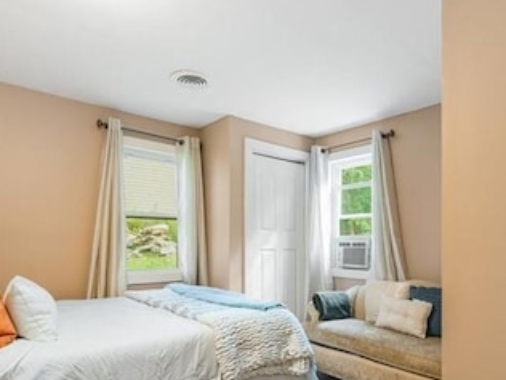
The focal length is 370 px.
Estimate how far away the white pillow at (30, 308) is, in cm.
182.8
